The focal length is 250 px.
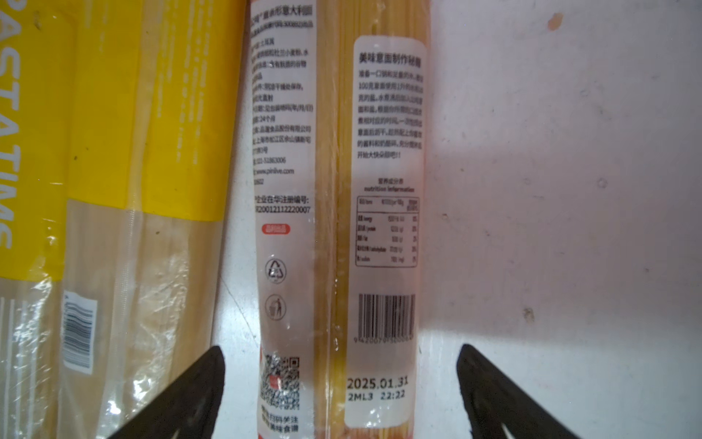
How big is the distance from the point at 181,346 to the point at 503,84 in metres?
0.206

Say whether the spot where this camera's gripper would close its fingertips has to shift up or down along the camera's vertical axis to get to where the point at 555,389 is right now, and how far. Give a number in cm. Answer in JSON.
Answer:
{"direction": "down", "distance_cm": 3.4}

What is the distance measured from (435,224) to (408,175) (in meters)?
0.037

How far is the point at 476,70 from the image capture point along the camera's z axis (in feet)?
0.402

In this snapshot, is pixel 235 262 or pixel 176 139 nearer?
pixel 176 139

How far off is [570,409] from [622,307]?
0.186 feet

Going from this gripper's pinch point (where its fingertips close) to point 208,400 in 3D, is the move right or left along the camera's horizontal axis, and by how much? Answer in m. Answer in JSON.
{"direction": "left", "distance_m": 0.042}

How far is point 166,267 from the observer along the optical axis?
4.81 inches

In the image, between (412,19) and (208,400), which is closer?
(208,400)

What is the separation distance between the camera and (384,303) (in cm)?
10.7

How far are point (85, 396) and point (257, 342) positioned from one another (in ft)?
0.293

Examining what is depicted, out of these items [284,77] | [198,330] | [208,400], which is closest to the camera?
[208,400]

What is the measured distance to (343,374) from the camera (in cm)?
10.9

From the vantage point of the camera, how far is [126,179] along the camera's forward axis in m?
0.119

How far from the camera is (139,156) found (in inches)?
4.65

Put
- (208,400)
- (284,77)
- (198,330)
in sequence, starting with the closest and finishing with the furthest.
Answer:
(208,400)
(284,77)
(198,330)

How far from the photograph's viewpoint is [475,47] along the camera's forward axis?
122 mm

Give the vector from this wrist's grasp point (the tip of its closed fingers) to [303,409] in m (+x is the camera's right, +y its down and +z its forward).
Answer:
(-0.014, 0.031, 0.017)

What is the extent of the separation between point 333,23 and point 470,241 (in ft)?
0.384

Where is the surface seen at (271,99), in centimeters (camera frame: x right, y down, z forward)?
(-2.9, -4.9, 10.9)

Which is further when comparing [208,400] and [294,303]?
[294,303]

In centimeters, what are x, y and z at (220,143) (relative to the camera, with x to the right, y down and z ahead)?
(-5.9, -3.5, 12.6)

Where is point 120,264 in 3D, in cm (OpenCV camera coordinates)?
(-10.7, 2.2, 12.2)

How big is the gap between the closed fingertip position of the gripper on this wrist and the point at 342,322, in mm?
17

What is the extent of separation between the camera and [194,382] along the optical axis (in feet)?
0.246

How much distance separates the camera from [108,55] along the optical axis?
11.8 centimetres
